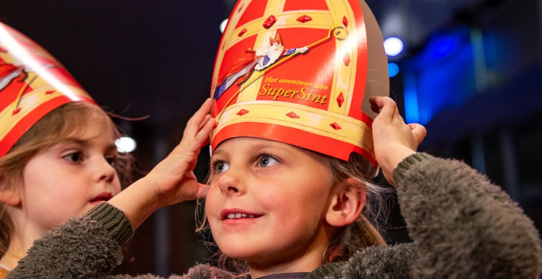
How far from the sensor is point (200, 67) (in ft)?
23.0

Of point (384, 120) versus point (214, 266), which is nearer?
point (384, 120)

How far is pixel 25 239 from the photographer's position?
1.39 meters

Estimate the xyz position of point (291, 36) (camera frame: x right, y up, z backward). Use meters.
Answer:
(0.04, 0.18, -1.10)

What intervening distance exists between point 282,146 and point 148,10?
16.7 ft

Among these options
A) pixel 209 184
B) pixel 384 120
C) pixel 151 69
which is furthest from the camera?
pixel 151 69

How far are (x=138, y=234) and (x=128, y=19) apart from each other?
455 centimetres

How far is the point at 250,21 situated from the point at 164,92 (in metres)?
6.53

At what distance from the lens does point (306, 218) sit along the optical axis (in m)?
1.00

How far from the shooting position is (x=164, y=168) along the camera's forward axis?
46.7 inches

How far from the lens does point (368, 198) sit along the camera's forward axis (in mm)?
1085

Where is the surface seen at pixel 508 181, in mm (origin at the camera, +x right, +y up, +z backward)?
(2536, -448, -6692)

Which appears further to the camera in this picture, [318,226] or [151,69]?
[151,69]

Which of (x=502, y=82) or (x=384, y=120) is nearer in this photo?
(x=384, y=120)

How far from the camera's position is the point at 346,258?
1.11 metres

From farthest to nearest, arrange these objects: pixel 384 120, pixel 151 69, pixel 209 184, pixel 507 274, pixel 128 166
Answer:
1. pixel 151 69
2. pixel 128 166
3. pixel 209 184
4. pixel 384 120
5. pixel 507 274

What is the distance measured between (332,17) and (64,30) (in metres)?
5.40

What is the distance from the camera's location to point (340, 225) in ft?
3.44

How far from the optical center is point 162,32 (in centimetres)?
626

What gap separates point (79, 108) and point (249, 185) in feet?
2.06

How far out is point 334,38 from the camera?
3.53 ft

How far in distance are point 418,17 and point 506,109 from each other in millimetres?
1376

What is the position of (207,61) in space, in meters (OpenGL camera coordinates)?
(-0.70, 0.86, -6.87)
